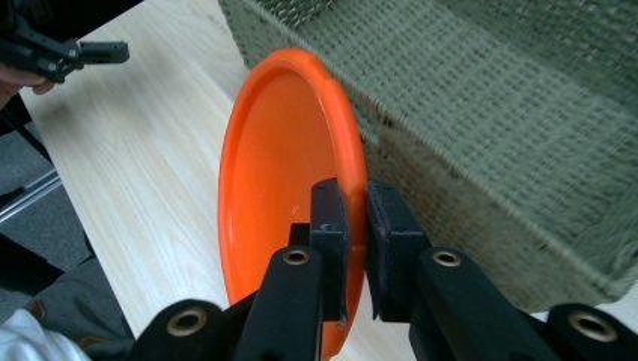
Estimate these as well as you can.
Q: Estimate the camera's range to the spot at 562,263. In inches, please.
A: around 6.3 inches
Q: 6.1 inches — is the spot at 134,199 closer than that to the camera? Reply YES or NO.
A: NO
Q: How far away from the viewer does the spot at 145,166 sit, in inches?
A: around 14.3 inches
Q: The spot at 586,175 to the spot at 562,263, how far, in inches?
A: around 7.0 inches
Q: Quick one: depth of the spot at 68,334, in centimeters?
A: around 37.4 centimeters
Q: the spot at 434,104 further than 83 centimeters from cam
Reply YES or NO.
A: NO
